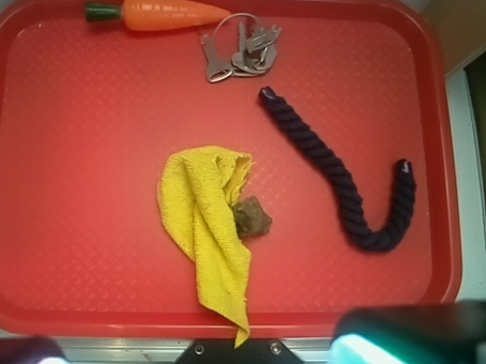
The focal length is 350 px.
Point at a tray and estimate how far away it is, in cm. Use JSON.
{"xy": [86, 107], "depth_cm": 29.9}
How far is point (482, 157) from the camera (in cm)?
30.5
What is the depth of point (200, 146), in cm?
29.6
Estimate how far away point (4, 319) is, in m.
0.27
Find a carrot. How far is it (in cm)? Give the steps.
Position in the image: (145, 12)
Edges: (86, 12), (229, 12)
Span in pixels = 229 - 86 = 143 px
Physical span ≈ 12.1 cm
Distance = focal length · physical span / span in pixels = 350 · 12.1 / 143 = 29.6 cm
